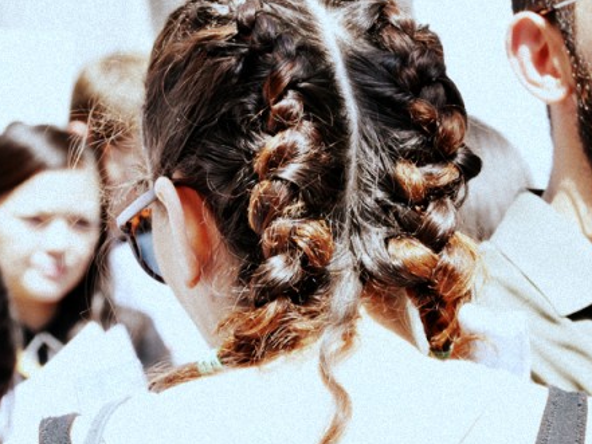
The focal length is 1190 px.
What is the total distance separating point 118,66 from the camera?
2.47m

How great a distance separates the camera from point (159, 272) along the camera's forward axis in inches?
55.6

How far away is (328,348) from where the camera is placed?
114 centimetres

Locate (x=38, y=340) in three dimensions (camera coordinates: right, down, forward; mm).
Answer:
(-567, 261, 2669)

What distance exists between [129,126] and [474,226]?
25.1 inches

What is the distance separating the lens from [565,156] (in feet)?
6.17

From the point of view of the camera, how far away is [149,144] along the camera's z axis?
1376mm

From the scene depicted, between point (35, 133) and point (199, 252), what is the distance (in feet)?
4.44

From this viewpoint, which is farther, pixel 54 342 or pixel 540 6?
pixel 54 342

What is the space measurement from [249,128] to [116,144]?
4.02 ft

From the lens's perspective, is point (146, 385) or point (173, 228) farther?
point (146, 385)

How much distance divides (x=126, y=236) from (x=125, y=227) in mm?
21

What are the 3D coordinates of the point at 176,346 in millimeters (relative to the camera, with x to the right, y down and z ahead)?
(-250, 262, 2520)

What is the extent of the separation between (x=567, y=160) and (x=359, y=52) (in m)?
0.72

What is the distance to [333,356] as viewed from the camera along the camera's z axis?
1.13m

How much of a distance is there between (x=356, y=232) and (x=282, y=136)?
127mm

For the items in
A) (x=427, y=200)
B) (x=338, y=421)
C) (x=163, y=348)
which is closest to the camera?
(x=338, y=421)

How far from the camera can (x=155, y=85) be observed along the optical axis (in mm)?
1356

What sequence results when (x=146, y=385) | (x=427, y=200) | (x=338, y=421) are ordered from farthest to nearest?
(x=146, y=385) > (x=427, y=200) > (x=338, y=421)

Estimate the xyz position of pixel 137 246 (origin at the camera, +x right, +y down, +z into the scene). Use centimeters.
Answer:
(-19, 3, 144)

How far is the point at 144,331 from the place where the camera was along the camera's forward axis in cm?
260

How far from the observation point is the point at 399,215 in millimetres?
1242

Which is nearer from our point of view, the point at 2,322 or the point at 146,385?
the point at 146,385
